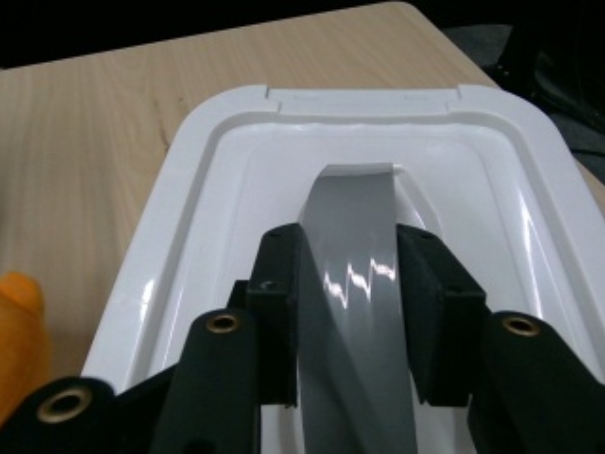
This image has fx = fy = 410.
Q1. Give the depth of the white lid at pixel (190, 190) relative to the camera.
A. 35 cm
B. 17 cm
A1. B.

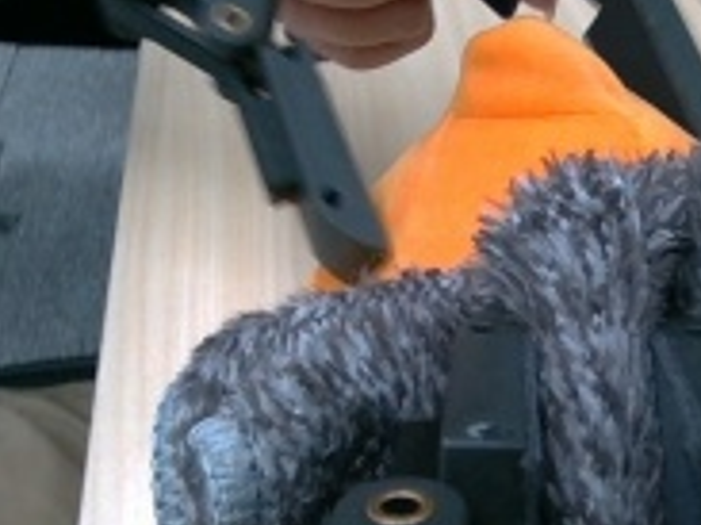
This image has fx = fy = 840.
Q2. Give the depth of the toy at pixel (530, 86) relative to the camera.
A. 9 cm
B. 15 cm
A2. B.

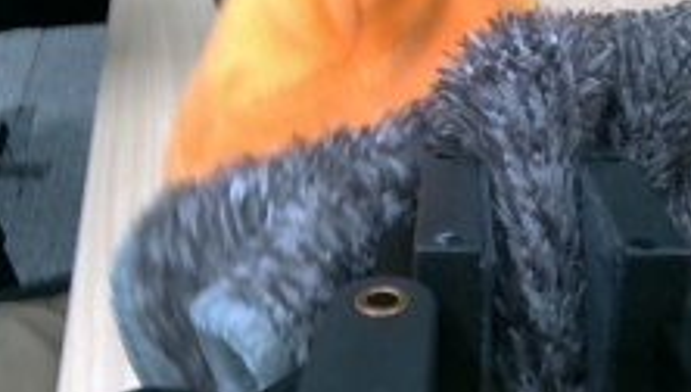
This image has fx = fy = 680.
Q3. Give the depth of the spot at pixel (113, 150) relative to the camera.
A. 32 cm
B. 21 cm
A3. A.

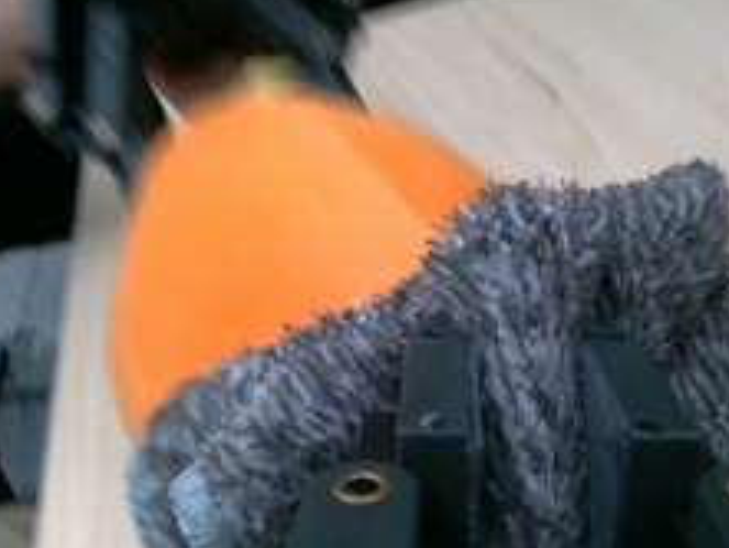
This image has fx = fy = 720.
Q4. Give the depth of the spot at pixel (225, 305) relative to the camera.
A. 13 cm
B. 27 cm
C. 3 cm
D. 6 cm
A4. A.

